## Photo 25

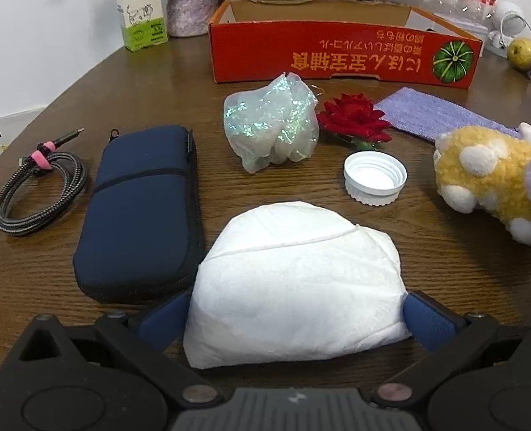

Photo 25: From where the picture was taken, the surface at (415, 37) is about 31 cm away.
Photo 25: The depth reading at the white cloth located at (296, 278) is 13 cm.
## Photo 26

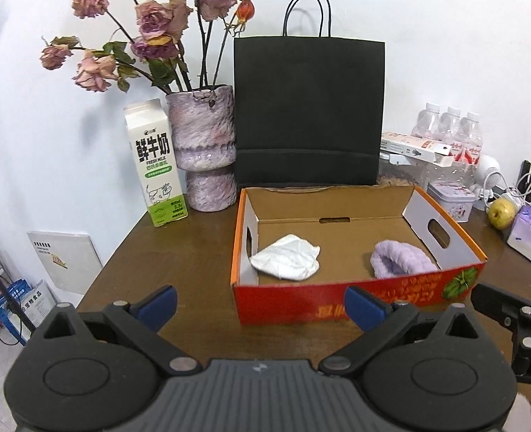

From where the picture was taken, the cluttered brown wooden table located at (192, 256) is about 41 cm away.
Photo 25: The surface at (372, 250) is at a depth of 14 cm.
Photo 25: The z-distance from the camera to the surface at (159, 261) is 15 cm.
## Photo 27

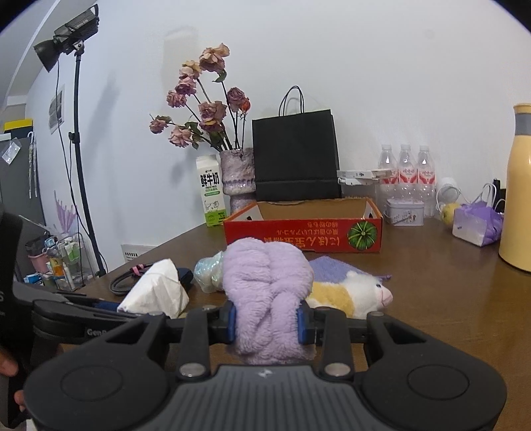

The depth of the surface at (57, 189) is 158 cm.
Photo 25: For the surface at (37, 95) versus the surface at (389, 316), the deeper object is the surface at (37, 95).
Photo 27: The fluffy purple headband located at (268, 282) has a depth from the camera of 13 cm.
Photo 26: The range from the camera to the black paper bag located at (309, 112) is 41 cm.
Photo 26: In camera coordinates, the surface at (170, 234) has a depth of 46 cm.
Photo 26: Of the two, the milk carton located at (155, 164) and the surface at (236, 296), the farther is the milk carton located at (155, 164).
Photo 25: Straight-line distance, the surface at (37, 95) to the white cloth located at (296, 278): 102 cm.
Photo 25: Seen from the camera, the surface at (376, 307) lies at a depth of 12 cm.
